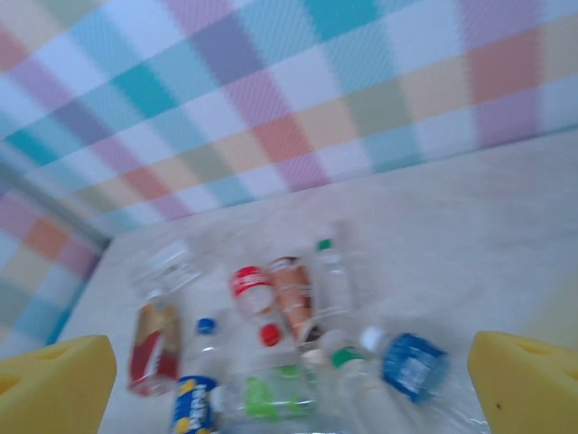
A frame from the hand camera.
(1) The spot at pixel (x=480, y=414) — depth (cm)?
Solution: 37 cm.
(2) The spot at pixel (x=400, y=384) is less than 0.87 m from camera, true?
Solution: Yes.
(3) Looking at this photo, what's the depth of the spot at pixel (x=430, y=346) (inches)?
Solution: 15 in.
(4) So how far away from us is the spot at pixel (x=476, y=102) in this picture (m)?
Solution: 0.53 m.
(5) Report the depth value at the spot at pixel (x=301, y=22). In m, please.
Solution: 0.48 m.
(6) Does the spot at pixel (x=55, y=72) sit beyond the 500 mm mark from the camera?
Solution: Yes.
